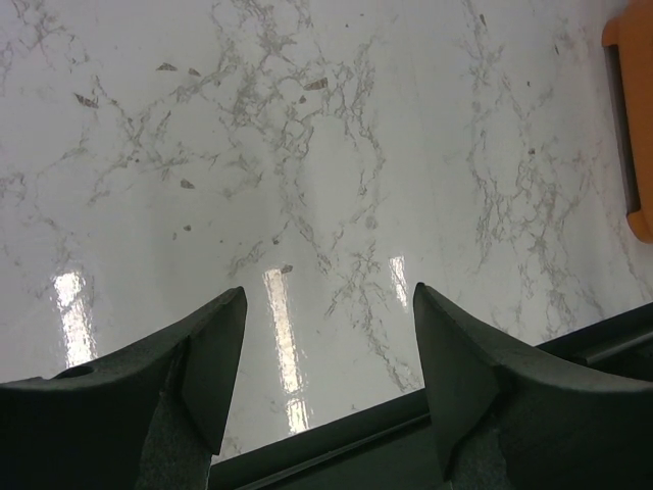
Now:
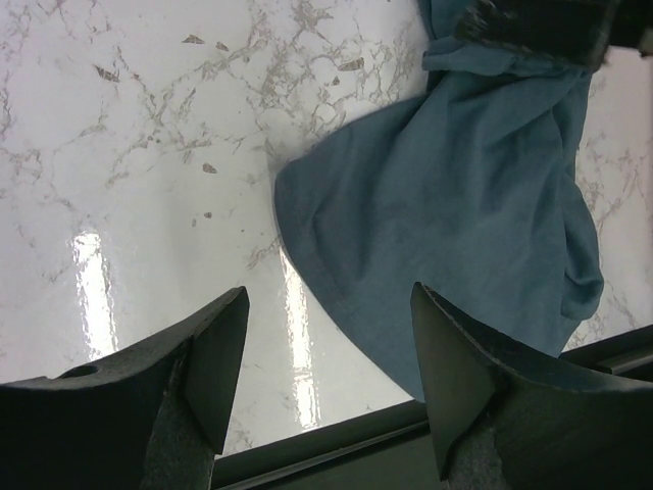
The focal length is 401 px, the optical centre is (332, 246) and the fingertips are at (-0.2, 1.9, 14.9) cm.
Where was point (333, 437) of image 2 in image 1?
[321, 440]
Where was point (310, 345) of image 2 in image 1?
[295, 349]
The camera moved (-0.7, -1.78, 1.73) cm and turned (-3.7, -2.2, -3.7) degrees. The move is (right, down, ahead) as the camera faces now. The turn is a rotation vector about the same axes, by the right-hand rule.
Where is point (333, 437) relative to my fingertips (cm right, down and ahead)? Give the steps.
Match in image 1: (321, 440)
Lens distortion: small
With the camera's turn undone = (321, 440) rotated by (3.7, 2.2, 3.7) degrees = (325, 408)
Parallax in y = 408 - 437 = -29 px
Pixels from centre = 408 - 246 = 162 px
Depth = (focal length * move down - pixels from centre * move ahead) / parallax = (401 * (-1.78) - 162 * 1.73) / (-29) = (-713.78 - 280.26) / (-29) = -994.04 / (-29) = 34.3 cm
Right of the camera = (x - centre x) * depth / focal length = (333 - 332) * 34.3 / 401 = 0.1 cm
Down from the camera = (y - centre y) * depth / focal length = (437 - 246) * 34.3 / 401 = 16.3 cm
From the fingertips = (right, down, depth) - fingertips = (0.1, 16.3, 34.3) - (-0.2, 1.9, 14.9) = (0.3, 14.4, 19.4) cm
Is that point where the fingertips would close? no
